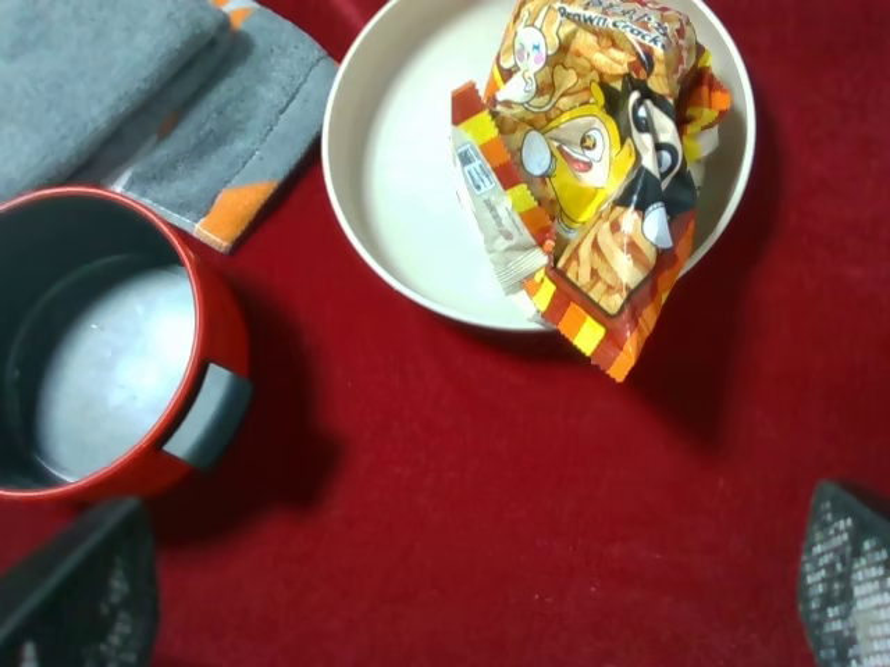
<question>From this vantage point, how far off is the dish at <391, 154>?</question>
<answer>45.0 centimeters.</answer>
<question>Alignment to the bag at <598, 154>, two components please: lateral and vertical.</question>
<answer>6.9 centimeters right; 0.3 centimeters up.</answer>
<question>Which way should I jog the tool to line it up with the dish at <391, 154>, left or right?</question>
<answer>Left.</answer>
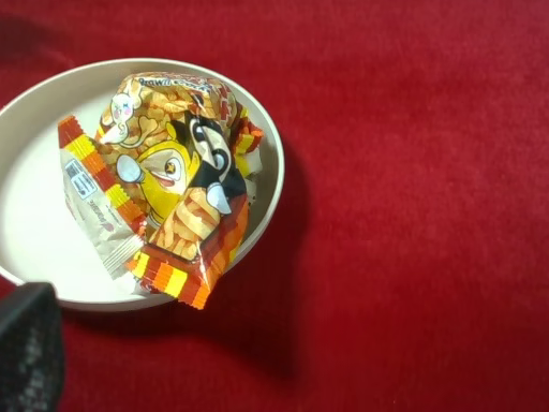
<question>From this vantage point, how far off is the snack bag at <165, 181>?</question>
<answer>41.7 centimeters.</answer>
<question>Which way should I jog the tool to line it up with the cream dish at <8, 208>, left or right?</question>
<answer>Left.</answer>
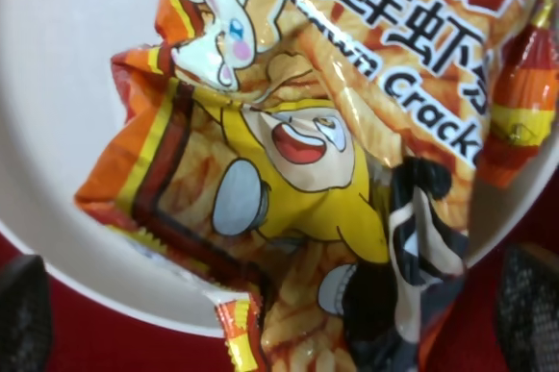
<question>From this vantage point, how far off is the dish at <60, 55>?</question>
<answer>21.2 centimeters.</answer>
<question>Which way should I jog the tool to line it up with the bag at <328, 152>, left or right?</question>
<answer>Right.</answer>
